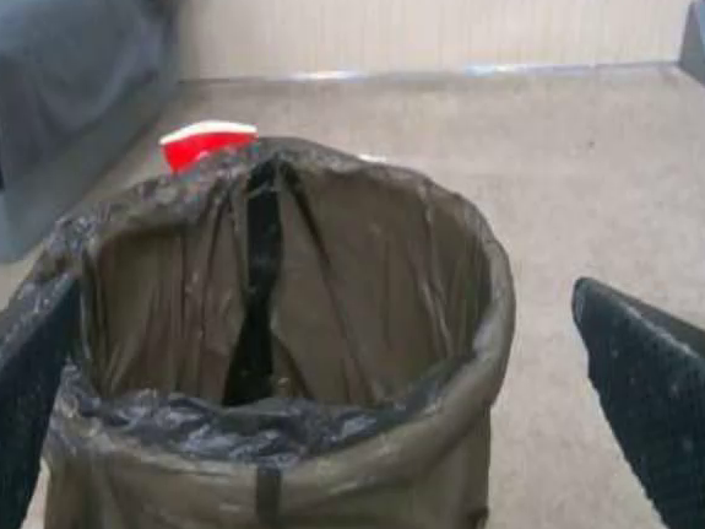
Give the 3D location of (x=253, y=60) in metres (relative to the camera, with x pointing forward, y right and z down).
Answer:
(1.472, -0.247, -0.376)

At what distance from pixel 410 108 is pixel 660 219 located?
52.7 cm

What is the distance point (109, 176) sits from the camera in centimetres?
108.4

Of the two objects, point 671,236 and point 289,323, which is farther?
point 671,236

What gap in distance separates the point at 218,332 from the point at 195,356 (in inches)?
0.85

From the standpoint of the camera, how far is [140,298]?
14.76 inches

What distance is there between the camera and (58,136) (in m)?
0.88

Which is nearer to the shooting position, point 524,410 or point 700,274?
point 524,410

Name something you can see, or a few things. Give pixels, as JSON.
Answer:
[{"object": "trash can", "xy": [272, 460]}]

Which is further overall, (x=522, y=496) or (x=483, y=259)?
(x=522, y=496)

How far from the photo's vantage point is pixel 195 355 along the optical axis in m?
0.42

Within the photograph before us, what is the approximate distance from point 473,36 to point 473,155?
1.374 feet

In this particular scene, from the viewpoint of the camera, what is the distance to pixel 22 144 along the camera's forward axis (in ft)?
2.57

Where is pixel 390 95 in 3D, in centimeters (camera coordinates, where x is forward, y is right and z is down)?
(137.6, 7.9, -28.2)

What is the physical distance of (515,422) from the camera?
61.5cm

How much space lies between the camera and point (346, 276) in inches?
16.82

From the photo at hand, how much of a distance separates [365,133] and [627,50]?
65.6 centimetres

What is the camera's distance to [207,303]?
41.7cm
